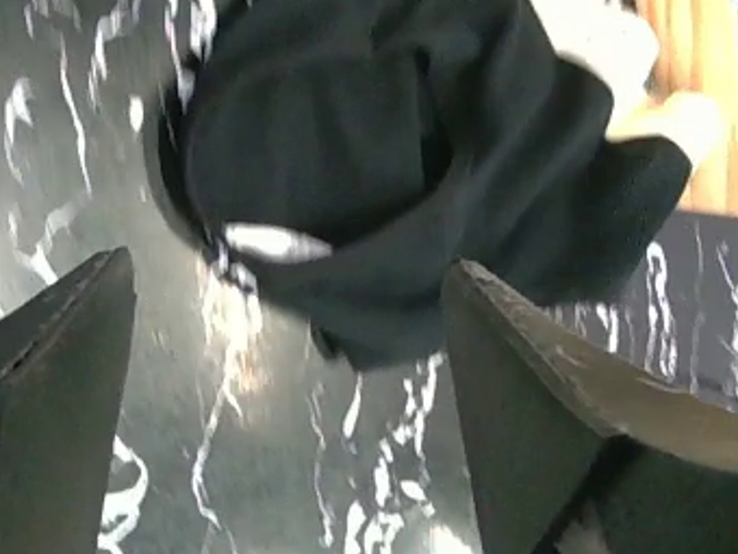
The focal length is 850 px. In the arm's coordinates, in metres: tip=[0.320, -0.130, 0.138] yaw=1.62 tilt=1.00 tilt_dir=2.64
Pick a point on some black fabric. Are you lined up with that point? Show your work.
Black fabric: at (389, 109)
Going straight down, the gripper lands at: (15, 204)
Offset right in the image ≈ 0.142 m
Offset up in the image ≈ 0.029 m
Image right, in the arm's axes = (cos(yaw), sin(yaw)) = (cos(1.62), sin(1.62)) = (-0.049, 0.999)
Image up, in the arm's axes = (-sin(yaw), cos(yaw)) = (-0.999, -0.049)
Move = offset right × image right + offset up × image up = 0.142 × (-0.049, 0.999) + 0.029 × (-0.999, -0.049) = (-0.036, 0.140) m
Goal = tip + move = (0.320, -0.130) + (-0.036, 0.140) = (0.284, 0.010) m
Length of the move = √((-0.036)² + 0.140²) = 0.145 m
Lined up (within 0.02 m)? 0.145 ≥ 0.02, so no
